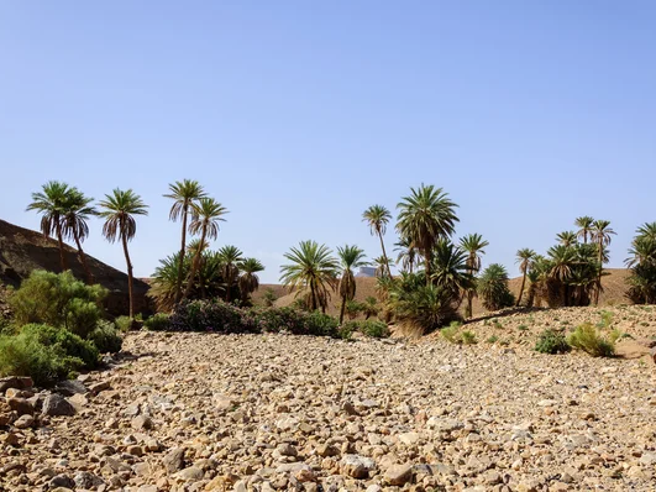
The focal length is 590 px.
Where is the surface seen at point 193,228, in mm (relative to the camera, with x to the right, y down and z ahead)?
(-8672, -1149, 38372)

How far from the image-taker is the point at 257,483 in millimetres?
5806

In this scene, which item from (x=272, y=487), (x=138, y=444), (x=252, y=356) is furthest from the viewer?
(x=252, y=356)

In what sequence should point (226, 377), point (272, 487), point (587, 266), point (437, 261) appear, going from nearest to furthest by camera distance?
point (272, 487) → point (226, 377) → point (437, 261) → point (587, 266)

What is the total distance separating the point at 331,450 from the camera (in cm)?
681

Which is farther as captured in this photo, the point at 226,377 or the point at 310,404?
the point at 226,377

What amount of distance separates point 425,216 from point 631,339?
60.3 feet

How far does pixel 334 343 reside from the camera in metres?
21.2

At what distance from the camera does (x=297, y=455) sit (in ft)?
22.0

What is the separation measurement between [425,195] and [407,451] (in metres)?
31.5

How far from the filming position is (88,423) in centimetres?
845

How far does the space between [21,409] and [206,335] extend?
14110 mm

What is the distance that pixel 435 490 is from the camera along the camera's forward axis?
5.67m

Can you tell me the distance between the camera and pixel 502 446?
7027mm

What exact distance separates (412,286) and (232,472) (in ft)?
93.6

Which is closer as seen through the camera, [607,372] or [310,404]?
[310,404]

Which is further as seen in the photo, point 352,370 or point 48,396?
point 352,370

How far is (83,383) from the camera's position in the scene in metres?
11.4

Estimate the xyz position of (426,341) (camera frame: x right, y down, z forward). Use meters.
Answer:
(4.56, 4.41, 27.28)

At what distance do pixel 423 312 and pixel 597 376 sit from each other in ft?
63.0

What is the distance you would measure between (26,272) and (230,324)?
2307 centimetres

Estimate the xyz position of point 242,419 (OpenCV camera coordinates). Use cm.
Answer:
(-121, 246, 842)

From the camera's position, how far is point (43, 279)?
60.8ft
